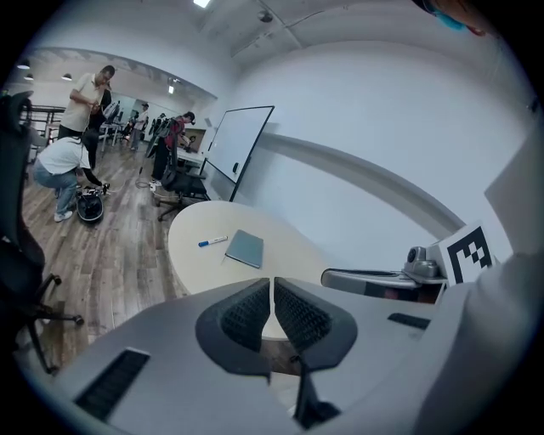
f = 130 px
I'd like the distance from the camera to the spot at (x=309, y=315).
6.5 cm
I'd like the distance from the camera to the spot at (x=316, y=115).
101.0 cm
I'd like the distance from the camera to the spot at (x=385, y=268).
73.2 cm
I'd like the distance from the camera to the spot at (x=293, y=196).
129.7 cm
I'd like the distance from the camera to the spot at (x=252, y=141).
127.5 cm
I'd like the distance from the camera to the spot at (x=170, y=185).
136.6 cm
